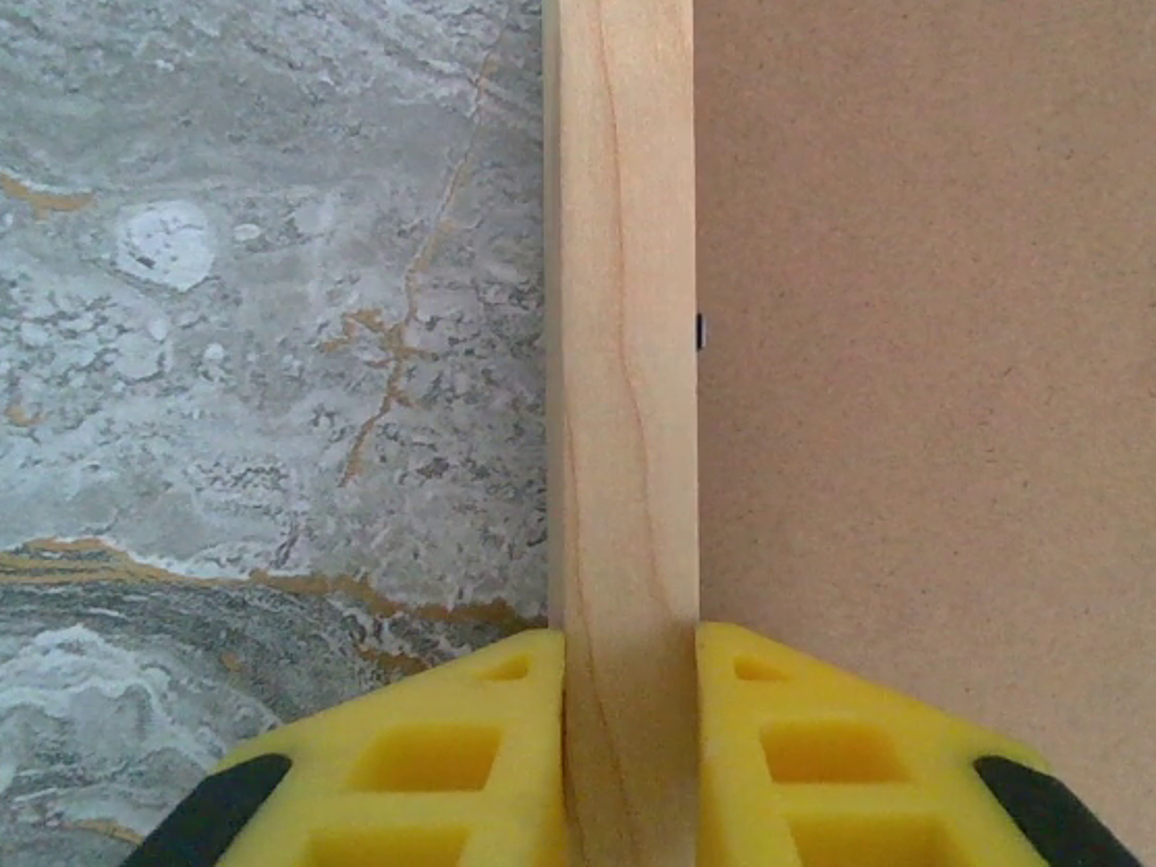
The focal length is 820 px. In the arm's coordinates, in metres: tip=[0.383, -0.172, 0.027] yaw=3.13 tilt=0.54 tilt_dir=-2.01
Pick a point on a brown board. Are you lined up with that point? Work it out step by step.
Brown board: pixel (984, 90)
Where the gripper would land: (629, 676)
Offset right in the picture ≈ 0.052 m
Offset up in the picture ≈ 0.075 m
Picture right, in the arm's axes = (cos(yaw), sin(yaw)) = (cos(3.13), sin(3.13)) = (-1.000, 0.012)
Picture up, in the arm's axes = (-sin(yaw), cos(yaw)) = (-0.012, -1.000)
Move = offset right * picture right + offset up * picture up = 0.052 * (-1.000, 0.012) + 0.075 * (-0.012, -1.000) = (-0.053, -0.074) m
New position = tip + move = (0.383, -0.172) + (-0.053, -0.074) = (0.330, -0.246) m
Length of the move = sqrt((-0.053)^2 + (-0.074)^2) = 0.091 m
Lined up (within 0.02 m)? 0.091 >= 0.02, so no
